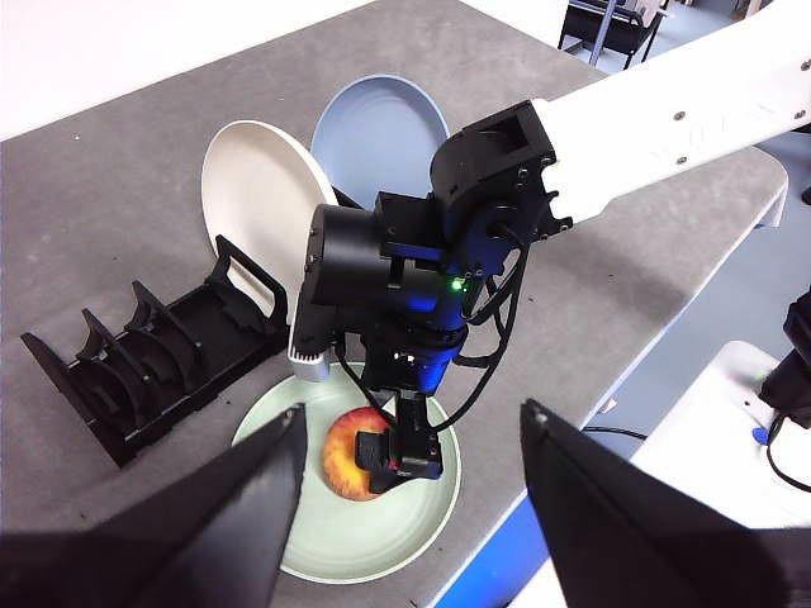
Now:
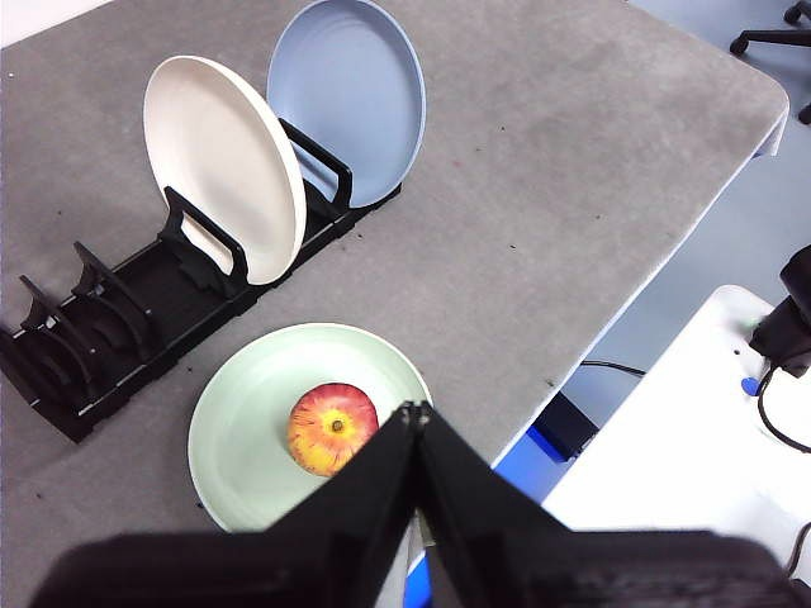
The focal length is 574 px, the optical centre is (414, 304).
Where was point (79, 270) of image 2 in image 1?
[131, 309]
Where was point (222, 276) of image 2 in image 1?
[262, 318]
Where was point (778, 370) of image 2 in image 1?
[787, 421]
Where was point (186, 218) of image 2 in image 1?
[233, 264]
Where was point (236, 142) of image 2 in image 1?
[285, 196]
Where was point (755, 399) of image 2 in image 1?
[765, 448]
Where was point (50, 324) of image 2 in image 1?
[102, 357]
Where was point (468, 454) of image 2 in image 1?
on the gripper
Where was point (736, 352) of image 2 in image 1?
[747, 403]
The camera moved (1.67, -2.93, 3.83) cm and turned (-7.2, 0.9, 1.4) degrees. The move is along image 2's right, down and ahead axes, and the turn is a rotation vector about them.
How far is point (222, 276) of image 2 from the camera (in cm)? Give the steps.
Match in image 1: (262, 318)
Lens distortion: small
Corrected for the turn = (262, 318) rotated by (7.2, -0.9, -1.4) degrees = (251, 249)
Disparity in x = 251 - 222 = 29 px
Pixels from centre = 251 - 414 = -163 px
Depth = (focal length · move right - pixels from centre · move ahead) / disparity = (574 · 1.67 - (-163) · 3.83) / 29 = (958.58 - (-624.29)) / 29 = 1582.87 / 29 = 54.6 cm
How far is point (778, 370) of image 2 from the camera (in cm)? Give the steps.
Match in image 1: (787, 421)
Lens distortion: small
Corrected for the turn = (787, 421) rotated by (7.2, -0.9, -1.4) degrees = (770, 338)
Disparity in y = 338 - 370 = -32 px
Pixels from centre = 338 - 304 = 34 px
Depth = (focal length · move down - pixels from centre · move ahead) / disparity = (574 · (-2.93) - 34 · 3.83) / (-32) = (-1681.82 - 130.22) / (-32) = -1812.04 / (-32) = 56.6 cm
